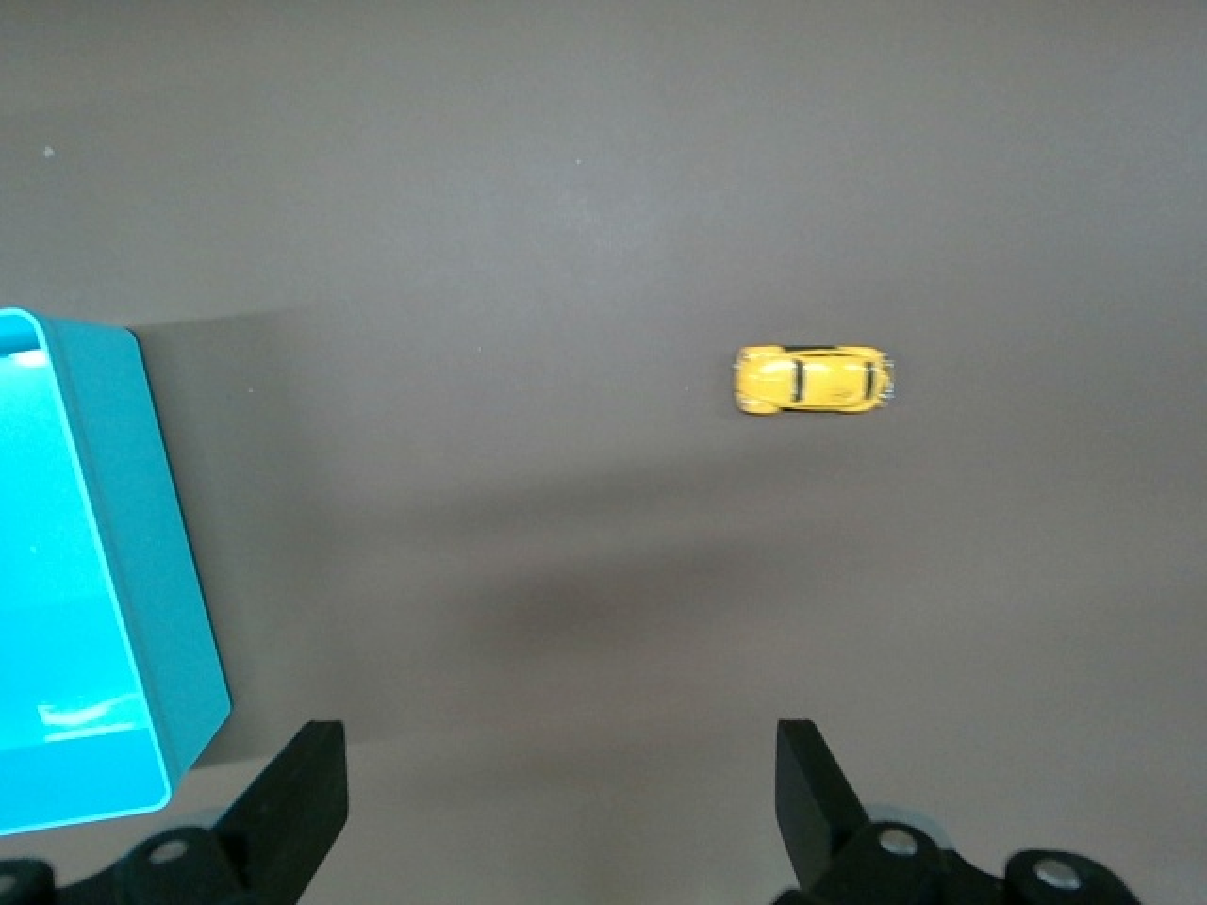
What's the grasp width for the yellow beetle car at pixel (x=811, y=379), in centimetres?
Around 4 centimetres, I'd say.

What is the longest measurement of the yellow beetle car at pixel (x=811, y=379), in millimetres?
My estimate is 113 millimetres.

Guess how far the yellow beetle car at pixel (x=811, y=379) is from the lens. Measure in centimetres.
I'd say 49 centimetres.

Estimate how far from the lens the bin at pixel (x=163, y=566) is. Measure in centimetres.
It's 50 centimetres away.

